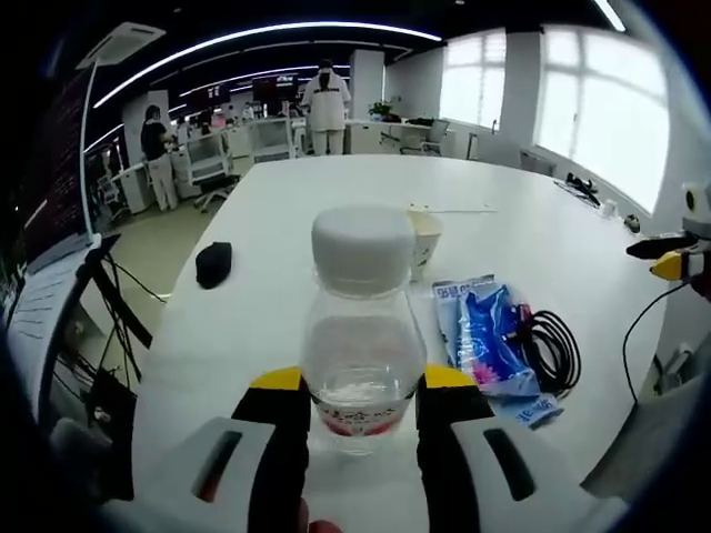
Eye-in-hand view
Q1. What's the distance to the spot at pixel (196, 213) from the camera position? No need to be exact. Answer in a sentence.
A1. That's 222 cm.

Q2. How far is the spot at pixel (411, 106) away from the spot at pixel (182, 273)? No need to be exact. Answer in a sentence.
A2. They're about 575 cm apart.

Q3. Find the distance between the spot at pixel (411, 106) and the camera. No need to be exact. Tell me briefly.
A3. Close to 446 cm.

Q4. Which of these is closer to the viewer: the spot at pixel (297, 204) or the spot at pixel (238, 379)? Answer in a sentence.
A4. The closer one is the spot at pixel (238, 379).

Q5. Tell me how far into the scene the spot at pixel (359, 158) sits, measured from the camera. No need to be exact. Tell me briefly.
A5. Somewhere near 90 cm.

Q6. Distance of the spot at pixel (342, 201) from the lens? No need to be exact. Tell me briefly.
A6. Maybe 53 cm.

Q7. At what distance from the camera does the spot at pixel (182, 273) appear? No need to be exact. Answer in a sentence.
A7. It's roughly 32 cm from the lens.

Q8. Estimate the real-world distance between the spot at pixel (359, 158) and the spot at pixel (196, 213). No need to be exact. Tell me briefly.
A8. Around 237 cm, point to point.

